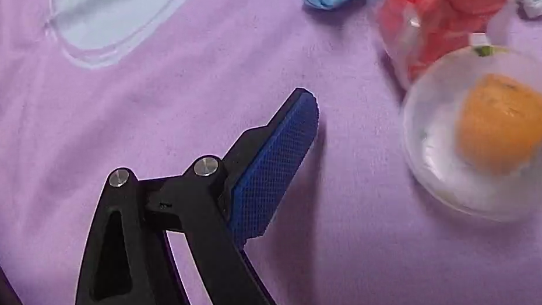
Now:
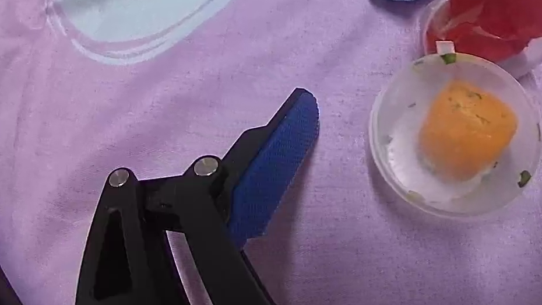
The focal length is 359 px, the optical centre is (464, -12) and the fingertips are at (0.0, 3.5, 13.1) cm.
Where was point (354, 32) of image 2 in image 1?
[276, 34]
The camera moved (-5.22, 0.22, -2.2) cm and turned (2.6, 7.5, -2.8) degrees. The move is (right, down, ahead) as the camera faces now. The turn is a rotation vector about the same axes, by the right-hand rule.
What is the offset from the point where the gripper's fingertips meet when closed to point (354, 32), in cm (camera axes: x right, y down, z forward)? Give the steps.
Match in image 1: (276, 34)
Lens distortion: too large to triangulate
Estimated depth ~ 15.0 cm
Right of the camera ~ -4.8 cm
Down from the camera ~ 1.9 cm
Offset = (right, down, depth) - fingertips = (-4.8, 1.9, 15.0) - (0.0, 3.5, 13.1) = (-4.8, -1.6, 1.9) cm
Is that point where the fingertips would close? no
